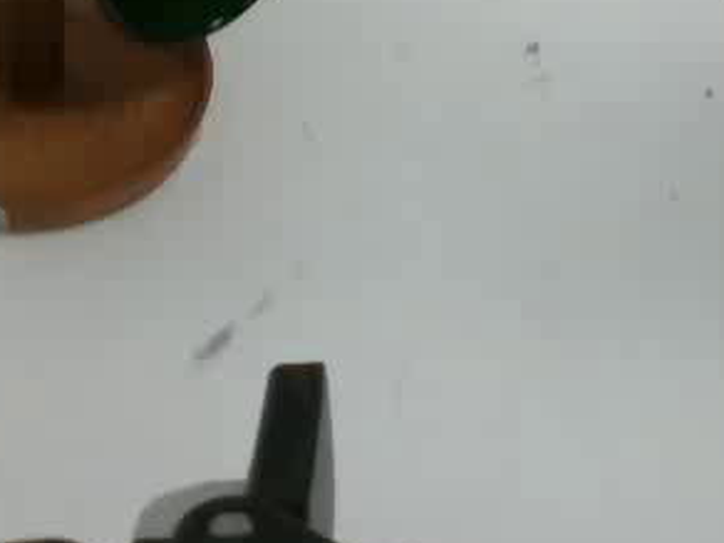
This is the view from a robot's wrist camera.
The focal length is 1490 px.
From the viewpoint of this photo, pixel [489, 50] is 26 in away.
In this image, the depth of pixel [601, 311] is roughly 23 in.
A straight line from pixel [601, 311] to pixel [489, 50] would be 6 in long.
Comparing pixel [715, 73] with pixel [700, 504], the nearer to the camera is pixel [700, 504].
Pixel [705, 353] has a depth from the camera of 23 in.
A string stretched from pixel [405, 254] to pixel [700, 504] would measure 6 in.
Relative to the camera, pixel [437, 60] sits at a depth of 26 in.
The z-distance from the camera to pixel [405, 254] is 23 in.
